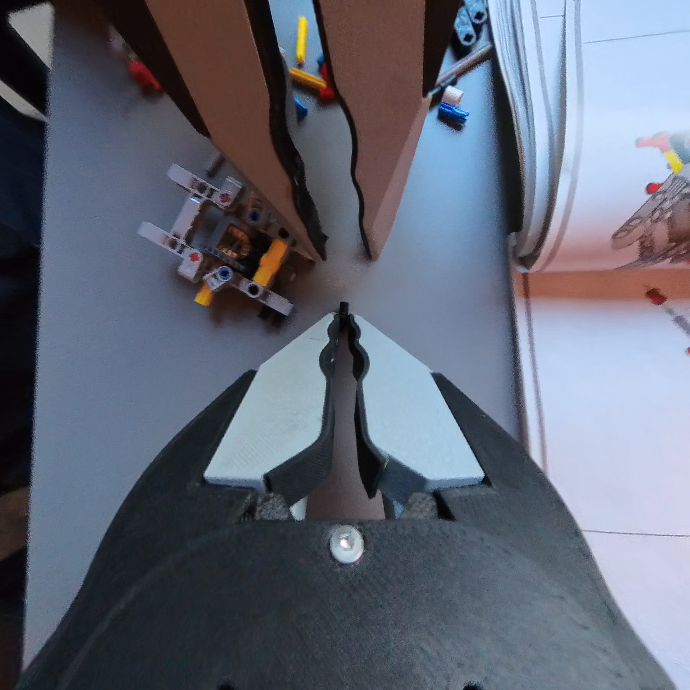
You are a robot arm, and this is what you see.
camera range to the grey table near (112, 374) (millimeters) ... 179
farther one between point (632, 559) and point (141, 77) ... point (141, 77)
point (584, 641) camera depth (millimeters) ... 40
